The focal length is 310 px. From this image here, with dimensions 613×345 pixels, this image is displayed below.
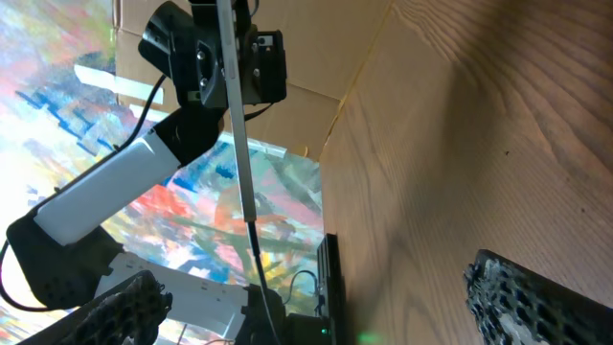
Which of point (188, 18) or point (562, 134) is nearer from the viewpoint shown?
point (562, 134)

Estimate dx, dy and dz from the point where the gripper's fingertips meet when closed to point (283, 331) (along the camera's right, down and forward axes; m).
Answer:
(-0.029, 0.205, 0.368)

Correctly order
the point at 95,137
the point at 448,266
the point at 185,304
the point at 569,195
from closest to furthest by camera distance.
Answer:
the point at 569,195 < the point at 448,266 < the point at 185,304 < the point at 95,137

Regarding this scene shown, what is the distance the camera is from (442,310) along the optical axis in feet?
1.007

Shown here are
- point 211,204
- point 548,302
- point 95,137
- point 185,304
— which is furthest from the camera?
point 211,204

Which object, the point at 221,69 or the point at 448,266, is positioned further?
the point at 448,266

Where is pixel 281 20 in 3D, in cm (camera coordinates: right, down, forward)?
(-5.3, -35.6, 73.3)

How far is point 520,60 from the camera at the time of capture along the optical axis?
0.292m

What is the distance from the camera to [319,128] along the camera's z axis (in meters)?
0.918

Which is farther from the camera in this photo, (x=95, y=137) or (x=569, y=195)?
(x=95, y=137)

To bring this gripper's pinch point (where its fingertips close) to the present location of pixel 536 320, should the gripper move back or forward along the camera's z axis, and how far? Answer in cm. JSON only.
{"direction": "back", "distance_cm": 2.7}

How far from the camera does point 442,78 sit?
41.6 centimetres

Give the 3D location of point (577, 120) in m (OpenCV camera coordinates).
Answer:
(0.201, -0.037, 0.226)

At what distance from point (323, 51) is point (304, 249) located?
2.608 feet

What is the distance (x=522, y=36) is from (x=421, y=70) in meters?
0.186

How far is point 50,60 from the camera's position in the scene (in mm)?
831

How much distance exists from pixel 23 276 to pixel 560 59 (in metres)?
0.574

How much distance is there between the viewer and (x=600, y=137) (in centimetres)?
20.8

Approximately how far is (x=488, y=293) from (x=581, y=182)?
0.192 m

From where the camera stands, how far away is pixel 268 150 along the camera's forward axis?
97.6cm

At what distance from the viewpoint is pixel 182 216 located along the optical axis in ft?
3.833

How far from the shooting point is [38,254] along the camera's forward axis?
34.6 cm

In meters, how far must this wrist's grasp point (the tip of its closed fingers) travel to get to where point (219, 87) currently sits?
0.183

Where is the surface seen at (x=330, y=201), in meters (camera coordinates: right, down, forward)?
(0.066, 0.074, 0.747)

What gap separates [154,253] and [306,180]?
76.8cm

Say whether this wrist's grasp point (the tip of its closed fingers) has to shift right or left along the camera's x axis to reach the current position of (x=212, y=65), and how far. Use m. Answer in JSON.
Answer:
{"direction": "left", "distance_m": 0.068}

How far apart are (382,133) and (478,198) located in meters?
0.277
